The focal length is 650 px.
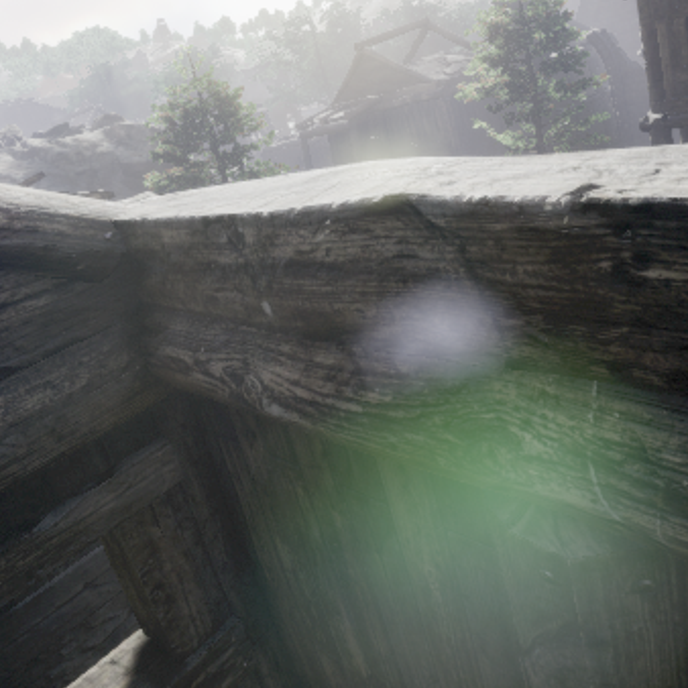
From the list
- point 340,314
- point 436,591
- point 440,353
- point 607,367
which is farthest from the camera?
point 436,591

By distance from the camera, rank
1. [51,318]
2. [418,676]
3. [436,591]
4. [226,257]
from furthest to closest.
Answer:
[418,676] → [51,318] → [436,591] → [226,257]

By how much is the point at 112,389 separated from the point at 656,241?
91.6 inches

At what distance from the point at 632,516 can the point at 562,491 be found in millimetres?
149

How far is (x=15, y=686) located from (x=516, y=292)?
217 inches

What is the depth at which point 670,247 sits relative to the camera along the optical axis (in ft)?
3.30

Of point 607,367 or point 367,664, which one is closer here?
point 607,367

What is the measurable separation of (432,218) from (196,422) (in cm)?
224

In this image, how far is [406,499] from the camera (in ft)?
7.15

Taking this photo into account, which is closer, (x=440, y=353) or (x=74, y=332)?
(x=440, y=353)

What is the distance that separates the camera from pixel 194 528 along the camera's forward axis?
345cm

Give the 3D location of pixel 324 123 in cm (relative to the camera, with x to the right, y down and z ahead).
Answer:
(-101, -1180, 3339)

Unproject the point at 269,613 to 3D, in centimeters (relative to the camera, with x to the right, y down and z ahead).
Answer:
(-38, 142, 389)

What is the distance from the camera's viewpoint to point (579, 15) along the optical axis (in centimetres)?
4423

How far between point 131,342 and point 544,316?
2019 millimetres

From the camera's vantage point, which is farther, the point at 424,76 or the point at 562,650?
the point at 424,76

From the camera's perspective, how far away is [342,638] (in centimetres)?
326

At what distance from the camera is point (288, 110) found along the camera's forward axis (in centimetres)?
7094

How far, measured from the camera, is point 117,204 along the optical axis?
2.79m

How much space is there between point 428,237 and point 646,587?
3.16 feet

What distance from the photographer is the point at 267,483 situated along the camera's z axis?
2994 mm

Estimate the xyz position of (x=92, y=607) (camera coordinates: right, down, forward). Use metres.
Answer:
(-1.91, 1.97, 5.67)

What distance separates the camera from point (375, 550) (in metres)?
2.52
